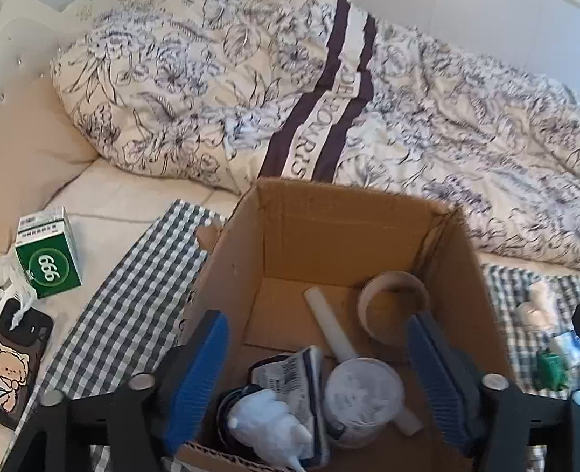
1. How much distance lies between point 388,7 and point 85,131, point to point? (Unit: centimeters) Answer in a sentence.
The segment joining point 388,7 and point 85,131 has a length of 96.8 centimeters.
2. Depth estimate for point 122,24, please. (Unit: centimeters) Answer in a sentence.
Point 122,24 is at a depth of 54.9 centimeters.
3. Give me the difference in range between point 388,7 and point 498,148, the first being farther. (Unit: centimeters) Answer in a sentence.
Along the viewing axis, point 388,7 lies beyond point 498,148 by 29.0 centimeters.
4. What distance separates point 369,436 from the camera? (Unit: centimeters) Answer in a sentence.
The z-distance from the camera to point 369,436 is 22.5 centimeters.
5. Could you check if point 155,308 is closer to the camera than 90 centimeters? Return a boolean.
True
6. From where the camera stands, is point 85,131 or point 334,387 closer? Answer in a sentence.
Between point 334,387 and point 85,131, the nearer to the camera turns out to be point 334,387.
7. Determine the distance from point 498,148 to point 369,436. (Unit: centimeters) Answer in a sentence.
The straight-line distance between point 498,148 and point 369,436 is 62.6 centimeters.
